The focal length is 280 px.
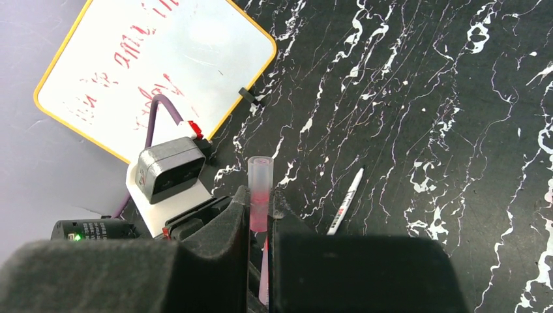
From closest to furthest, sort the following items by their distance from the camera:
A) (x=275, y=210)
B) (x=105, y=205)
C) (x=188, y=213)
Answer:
1. (x=275, y=210)
2. (x=188, y=213)
3. (x=105, y=205)

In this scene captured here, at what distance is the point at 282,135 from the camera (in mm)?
480

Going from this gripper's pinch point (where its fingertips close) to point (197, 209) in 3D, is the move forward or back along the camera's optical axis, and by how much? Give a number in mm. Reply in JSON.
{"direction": "forward", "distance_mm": 82}

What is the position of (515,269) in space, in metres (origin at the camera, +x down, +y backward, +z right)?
(0.112, -0.285, 0.243)

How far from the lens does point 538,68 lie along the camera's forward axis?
0.317 m

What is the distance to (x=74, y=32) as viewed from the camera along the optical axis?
0.443 m

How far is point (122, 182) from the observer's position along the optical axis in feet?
2.311

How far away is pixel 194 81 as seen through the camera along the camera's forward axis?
497mm

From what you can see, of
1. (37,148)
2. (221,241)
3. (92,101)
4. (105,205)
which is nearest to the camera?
(221,241)

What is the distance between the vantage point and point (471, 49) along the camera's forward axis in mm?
358

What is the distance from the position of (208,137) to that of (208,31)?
0.186 meters

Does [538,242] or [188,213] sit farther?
[538,242]

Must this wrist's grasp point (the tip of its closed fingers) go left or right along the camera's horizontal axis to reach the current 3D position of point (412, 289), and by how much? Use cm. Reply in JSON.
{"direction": "right", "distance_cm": 2.3}

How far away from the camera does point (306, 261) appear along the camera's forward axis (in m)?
0.032

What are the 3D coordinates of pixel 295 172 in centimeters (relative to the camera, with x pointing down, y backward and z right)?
(2.1, -44.9, 3.0)

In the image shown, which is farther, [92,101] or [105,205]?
[105,205]

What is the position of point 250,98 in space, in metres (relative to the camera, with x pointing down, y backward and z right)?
(-0.110, -0.507, -0.048)

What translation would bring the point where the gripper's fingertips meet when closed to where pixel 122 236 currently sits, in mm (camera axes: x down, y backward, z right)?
(52, -104, -131)

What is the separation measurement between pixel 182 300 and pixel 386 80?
16.83 inches

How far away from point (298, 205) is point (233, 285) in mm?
373

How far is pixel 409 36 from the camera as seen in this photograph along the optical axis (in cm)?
40.5

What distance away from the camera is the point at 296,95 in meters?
0.484

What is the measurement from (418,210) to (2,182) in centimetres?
71.5

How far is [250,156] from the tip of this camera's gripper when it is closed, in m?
0.359

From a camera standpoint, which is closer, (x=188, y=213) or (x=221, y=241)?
(x=221, y=241)

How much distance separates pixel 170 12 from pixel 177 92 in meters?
0.128

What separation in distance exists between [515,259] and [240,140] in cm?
41.8
